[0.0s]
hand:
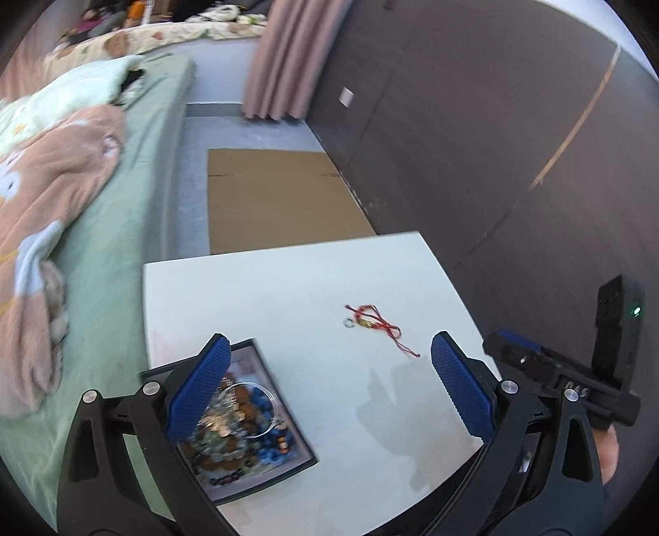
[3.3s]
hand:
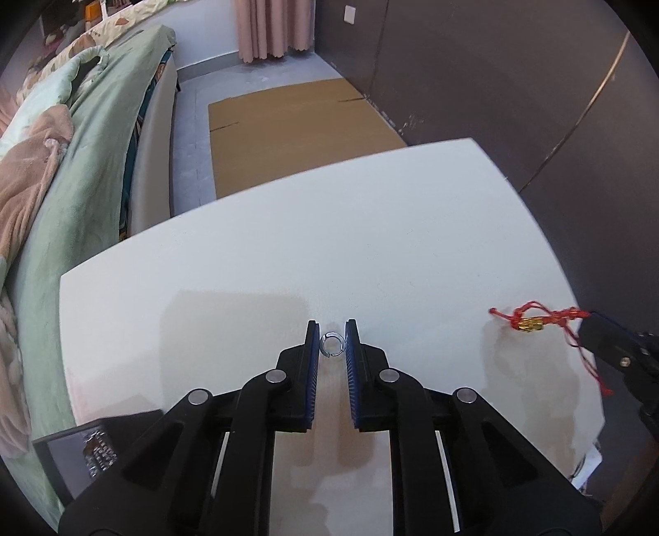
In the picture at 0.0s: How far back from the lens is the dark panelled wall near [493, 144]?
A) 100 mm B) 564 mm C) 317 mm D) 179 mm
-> B)
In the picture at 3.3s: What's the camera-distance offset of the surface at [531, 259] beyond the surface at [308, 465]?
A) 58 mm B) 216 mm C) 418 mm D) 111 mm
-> A)
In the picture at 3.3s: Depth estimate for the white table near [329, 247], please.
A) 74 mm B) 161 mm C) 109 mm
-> B)
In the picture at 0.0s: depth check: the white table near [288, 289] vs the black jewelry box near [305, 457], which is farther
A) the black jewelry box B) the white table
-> B)
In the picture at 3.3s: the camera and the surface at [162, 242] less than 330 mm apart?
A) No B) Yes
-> B)
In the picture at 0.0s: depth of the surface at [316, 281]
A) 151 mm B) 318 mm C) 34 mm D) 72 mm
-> B)
